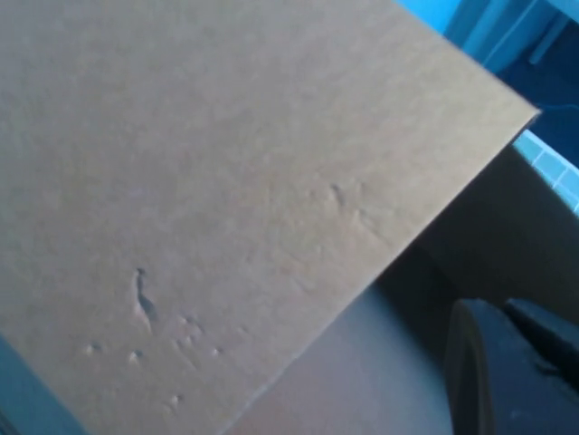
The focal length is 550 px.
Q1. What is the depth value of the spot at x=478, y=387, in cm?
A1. The camera is 8.8cm from the spot at x=478, y=387.

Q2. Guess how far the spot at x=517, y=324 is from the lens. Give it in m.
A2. It's 0.103m away.

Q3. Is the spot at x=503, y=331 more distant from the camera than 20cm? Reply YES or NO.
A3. NO

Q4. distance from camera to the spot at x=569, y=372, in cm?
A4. I'd estimate 8.7cm.

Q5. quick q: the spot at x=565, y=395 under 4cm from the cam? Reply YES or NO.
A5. NO

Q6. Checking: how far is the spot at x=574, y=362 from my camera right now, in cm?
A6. Close to 8.9cm.

